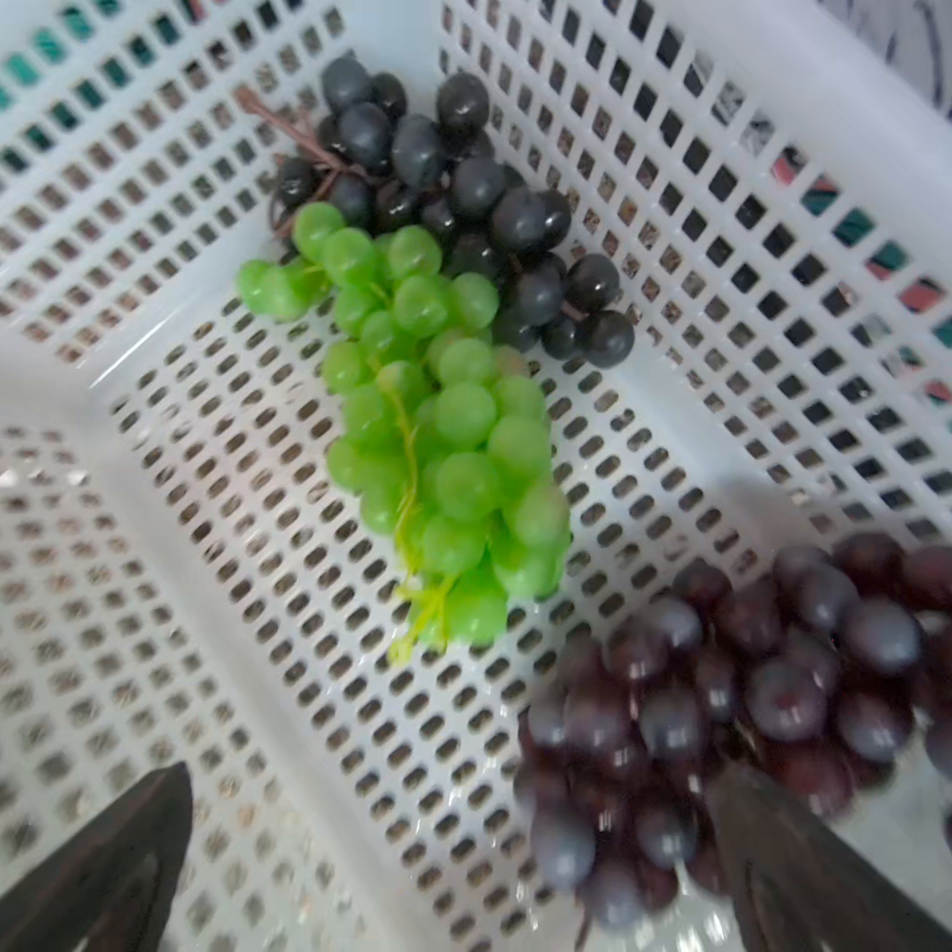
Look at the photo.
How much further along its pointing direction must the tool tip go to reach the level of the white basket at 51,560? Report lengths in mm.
The white basket at 51,560 is 87 millimetres ahead.
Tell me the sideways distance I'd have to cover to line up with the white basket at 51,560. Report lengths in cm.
13.5 centimetres left, roughly.
